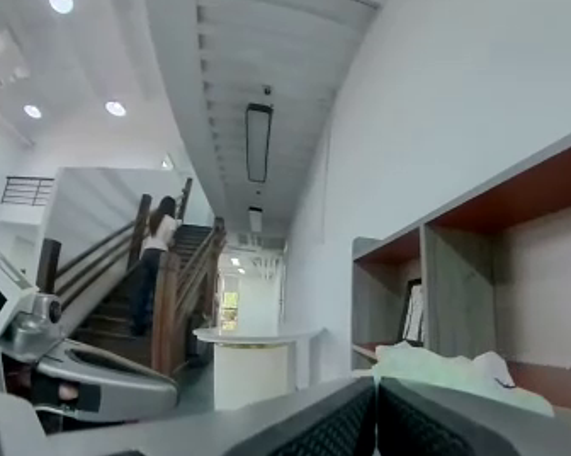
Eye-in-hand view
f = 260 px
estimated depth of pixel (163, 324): 7.8 feet
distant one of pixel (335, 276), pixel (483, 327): Pixel (335, 276)
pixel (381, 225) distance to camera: 2.5 feet
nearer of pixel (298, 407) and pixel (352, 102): Pixel (298, 407)
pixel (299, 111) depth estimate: 7.8 feet
